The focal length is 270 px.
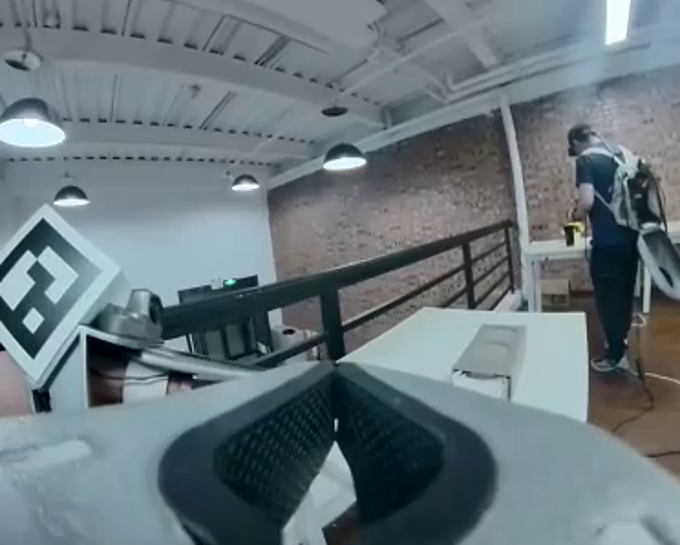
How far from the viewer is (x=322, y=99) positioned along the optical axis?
2807mm

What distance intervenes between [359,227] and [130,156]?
4.319 m

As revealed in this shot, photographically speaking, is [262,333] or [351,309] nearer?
[351,309]

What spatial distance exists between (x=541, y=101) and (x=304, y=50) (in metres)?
2.646

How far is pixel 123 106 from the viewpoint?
2.418 meters

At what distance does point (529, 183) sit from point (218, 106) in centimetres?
389.9

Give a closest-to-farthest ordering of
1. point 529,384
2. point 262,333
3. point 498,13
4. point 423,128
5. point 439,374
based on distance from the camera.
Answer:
point 529,384 → point 439,374 → point 498,13 → point 423,128 → point 262,333

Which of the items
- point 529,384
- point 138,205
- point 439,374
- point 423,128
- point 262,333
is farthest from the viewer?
point 262,333

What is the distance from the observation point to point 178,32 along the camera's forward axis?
1.533 meters

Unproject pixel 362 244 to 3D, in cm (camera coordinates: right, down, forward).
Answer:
(37.8, -46.0, 452.5)

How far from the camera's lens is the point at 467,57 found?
234.6cm

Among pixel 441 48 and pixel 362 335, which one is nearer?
pixel 441 48

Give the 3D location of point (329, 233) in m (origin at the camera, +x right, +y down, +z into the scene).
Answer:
(-0.185, -0.715, 5.028)

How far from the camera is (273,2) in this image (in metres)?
1.216

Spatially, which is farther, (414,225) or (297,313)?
(297,313)

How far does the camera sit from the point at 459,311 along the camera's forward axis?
3.270ft

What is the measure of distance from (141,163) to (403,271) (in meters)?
4.948

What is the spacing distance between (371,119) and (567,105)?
2.459 metres

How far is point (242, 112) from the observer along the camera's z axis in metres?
3.213

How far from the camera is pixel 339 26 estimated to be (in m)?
1.516

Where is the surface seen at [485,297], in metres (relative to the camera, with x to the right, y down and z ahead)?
(1.195, 0.229, 2.160)

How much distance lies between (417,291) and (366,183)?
320.8cm

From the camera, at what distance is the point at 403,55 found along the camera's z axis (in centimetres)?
207.6
